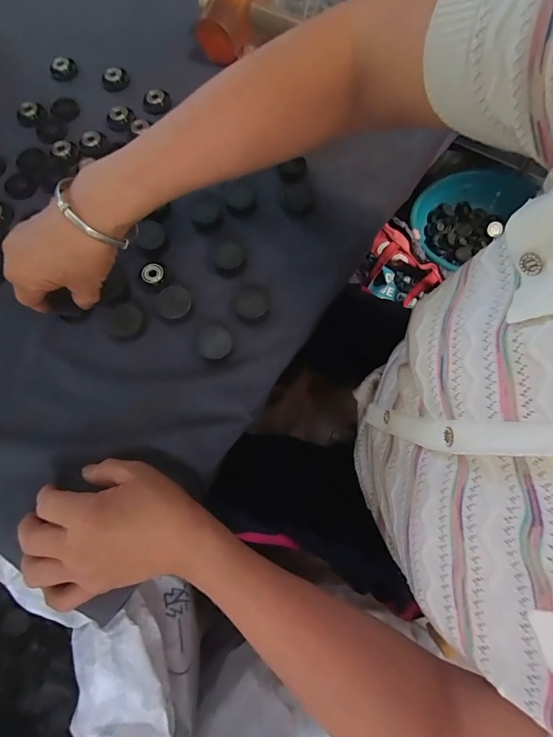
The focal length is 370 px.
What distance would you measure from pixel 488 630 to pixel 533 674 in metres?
0.02

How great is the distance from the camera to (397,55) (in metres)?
0.23

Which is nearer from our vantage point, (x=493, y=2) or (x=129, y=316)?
(x=493, y=2)

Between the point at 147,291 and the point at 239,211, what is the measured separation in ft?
0.42

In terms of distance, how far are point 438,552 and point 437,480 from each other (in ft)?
0.14

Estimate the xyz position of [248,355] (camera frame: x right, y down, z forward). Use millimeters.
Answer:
(-26, -12, 352)

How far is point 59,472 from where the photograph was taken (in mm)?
317

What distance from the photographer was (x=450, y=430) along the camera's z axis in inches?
9.32

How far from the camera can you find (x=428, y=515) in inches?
9.46

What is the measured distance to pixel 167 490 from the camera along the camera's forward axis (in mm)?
294

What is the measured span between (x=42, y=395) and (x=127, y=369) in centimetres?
8.1

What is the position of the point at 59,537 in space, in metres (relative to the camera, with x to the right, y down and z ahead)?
(-0.158, 0.123, 0.270)

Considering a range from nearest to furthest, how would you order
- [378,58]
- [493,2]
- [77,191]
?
[493,2] < [378,58] < [77,191]

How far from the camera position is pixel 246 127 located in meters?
0.27

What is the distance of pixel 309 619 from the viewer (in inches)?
10.09

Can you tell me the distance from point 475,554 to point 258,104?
12.37 inches

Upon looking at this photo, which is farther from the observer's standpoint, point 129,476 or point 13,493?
point 13,493

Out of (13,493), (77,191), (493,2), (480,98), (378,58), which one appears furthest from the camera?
(13,493)

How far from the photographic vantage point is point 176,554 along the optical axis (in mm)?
274

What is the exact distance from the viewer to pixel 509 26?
0.561ft

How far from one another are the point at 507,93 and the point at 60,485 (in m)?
0.40

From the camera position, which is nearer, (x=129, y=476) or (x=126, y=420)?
(x=129, y=476)

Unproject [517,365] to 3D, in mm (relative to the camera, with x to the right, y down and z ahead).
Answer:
(123, -2, 190)
